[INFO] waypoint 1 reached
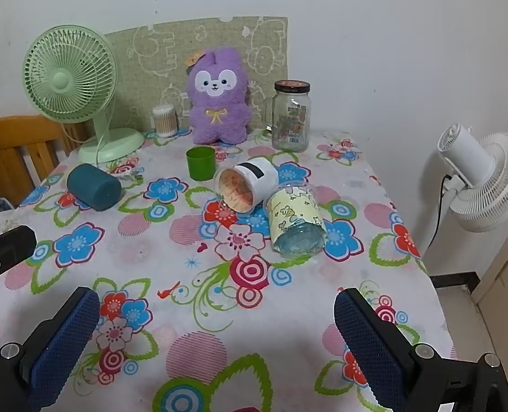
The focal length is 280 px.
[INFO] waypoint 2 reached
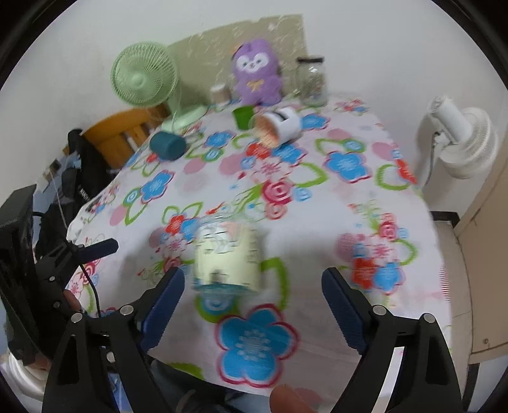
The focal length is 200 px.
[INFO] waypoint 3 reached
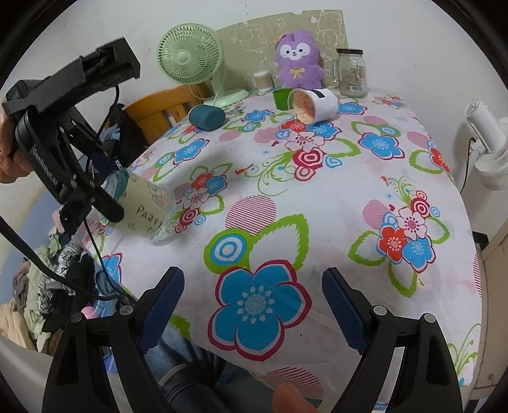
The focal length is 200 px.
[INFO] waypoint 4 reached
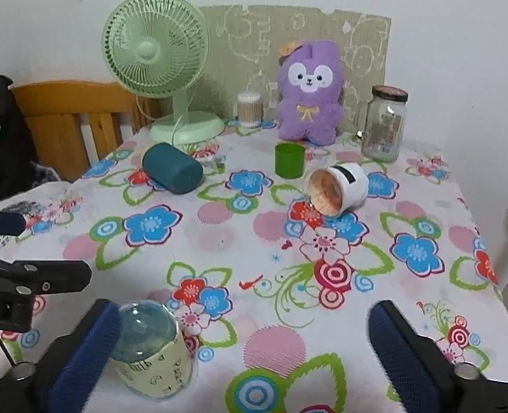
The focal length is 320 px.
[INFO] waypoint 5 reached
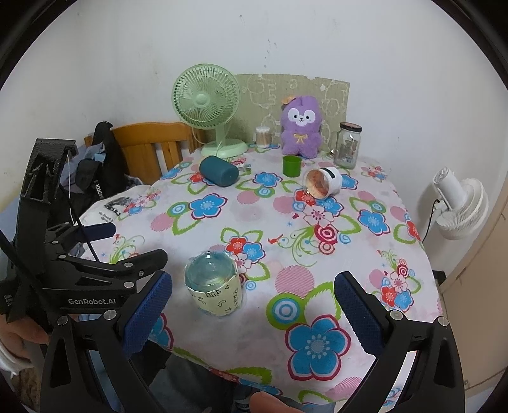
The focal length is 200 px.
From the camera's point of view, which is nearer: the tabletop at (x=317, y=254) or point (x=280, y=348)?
Point (x=280, y=348).
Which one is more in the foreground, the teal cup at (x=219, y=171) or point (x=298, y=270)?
Point (x=298, y=270).
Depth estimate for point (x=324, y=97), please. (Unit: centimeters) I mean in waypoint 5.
57.0 cm.
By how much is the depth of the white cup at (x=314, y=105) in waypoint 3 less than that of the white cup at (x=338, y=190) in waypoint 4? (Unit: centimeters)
13.9 cm.
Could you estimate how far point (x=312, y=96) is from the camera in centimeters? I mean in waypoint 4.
61.6 cm.
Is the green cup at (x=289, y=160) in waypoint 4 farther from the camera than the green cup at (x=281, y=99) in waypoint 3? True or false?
True.
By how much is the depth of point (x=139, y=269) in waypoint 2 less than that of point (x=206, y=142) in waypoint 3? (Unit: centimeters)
13.9 cm.
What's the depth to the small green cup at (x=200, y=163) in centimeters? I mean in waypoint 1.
47.5 cm.
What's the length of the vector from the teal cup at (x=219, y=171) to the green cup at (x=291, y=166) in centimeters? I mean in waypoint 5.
18.9 cm.
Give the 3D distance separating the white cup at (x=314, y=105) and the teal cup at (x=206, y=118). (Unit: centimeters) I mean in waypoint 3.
24.5 cm.
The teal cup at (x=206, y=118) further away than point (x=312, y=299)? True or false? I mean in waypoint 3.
True.
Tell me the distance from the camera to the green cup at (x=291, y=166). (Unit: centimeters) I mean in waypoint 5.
50.1 cm.
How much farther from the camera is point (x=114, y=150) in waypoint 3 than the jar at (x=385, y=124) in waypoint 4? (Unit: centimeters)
25.9 cm.
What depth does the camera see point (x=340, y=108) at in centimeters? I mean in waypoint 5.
57.6 cm.
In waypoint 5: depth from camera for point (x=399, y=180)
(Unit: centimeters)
65.1 cm.
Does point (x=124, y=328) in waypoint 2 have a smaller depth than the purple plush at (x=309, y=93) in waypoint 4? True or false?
True.
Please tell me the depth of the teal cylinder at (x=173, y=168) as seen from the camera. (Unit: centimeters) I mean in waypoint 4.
48.5 cm.
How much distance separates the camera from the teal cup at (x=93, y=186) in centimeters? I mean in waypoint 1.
40.0 cm.
